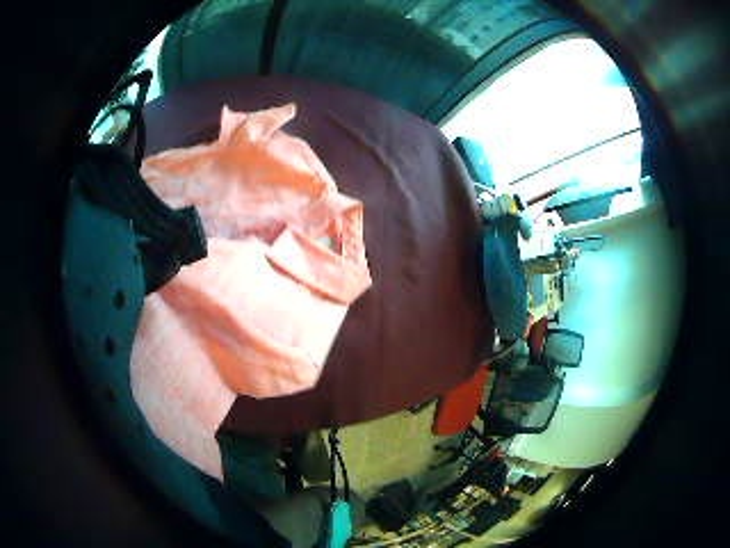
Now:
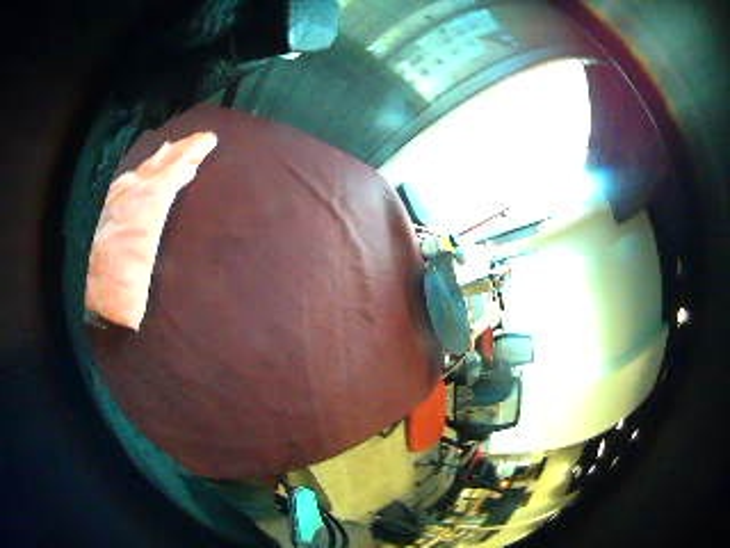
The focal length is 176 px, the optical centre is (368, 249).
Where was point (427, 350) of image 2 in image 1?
[477, 327]
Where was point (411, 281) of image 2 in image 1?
[466, 247]
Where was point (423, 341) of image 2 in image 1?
[473, 315]
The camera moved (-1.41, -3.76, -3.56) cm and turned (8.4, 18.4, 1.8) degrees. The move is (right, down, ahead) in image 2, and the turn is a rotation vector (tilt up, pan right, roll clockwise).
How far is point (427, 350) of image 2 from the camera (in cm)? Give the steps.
Match in image 1: (477, 327)
Lens distortion: too large to triangulate
Depth ~ 41.9 cm
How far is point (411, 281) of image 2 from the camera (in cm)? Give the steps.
Match in image 1: (466, 247)
Lens distortion: too large to triangulate
Depth ~ 44.9 cm
